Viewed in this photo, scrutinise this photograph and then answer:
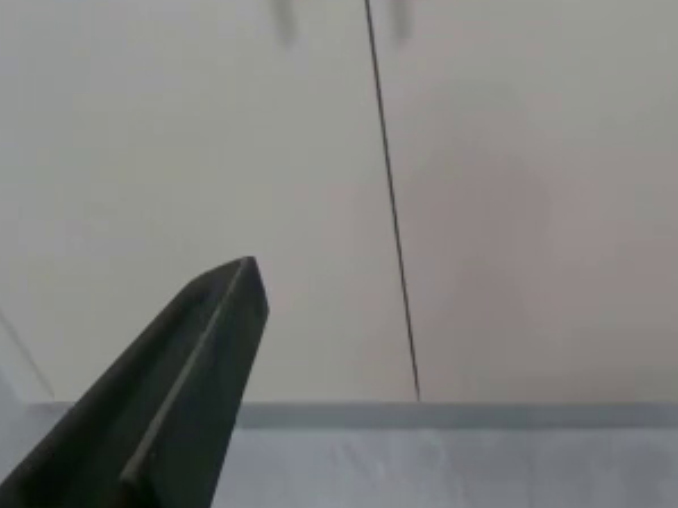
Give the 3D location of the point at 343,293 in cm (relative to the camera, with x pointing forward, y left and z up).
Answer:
(72.4, -0.8, -3.8)

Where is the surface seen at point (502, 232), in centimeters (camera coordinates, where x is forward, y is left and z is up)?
(64.9, -14.8, 2.0)

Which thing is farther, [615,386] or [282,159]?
[615,386]

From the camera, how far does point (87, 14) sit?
1.880 ft

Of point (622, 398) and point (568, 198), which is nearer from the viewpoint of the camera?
point (568, 198)

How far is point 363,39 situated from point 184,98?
15.0cm

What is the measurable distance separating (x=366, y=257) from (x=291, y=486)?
14.81 inches

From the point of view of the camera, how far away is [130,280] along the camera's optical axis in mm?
747

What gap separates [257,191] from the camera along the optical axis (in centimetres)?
65.7

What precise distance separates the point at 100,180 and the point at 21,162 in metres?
0.062

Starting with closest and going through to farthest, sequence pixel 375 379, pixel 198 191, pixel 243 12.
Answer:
pixel 243 12 → pixel 198 191 → pixel 375 379

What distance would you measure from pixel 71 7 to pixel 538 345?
500 millimetres

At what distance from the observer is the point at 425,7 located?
1.733ft

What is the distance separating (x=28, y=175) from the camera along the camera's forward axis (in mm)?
678

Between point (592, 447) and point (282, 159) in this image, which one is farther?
point (592, 447)

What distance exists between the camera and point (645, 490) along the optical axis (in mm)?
815

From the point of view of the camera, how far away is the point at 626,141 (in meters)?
0.570

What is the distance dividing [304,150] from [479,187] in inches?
5.78

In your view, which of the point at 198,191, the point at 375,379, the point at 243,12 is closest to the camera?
the point at 243,12

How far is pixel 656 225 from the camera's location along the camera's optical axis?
0.618 meters

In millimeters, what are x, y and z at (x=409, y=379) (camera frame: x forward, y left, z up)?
(799, -78, -137)

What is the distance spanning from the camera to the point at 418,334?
751 millimetres

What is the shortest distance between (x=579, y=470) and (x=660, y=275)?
1.052ft
